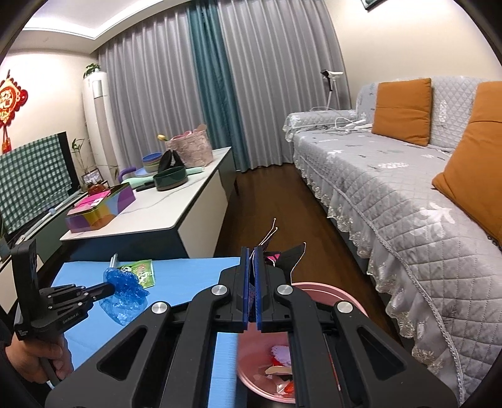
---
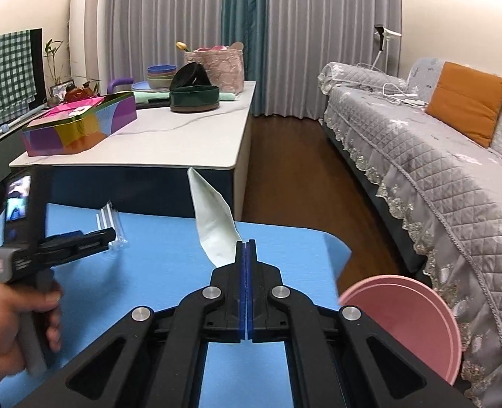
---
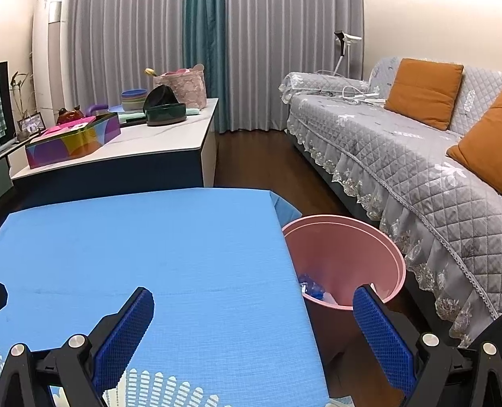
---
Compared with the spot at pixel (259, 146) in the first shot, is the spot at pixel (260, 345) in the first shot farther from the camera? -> No
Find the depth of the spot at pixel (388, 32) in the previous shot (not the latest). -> Around 48.7 inches
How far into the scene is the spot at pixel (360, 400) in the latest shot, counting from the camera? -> Around 14.6 inches
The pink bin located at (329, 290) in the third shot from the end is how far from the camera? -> Around 13.3 inches
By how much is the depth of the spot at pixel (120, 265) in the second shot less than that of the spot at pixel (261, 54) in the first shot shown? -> 54.6 inches
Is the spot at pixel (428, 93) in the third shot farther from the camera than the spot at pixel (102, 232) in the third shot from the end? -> Yes
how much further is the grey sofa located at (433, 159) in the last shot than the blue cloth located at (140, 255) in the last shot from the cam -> Around 4.8 inches
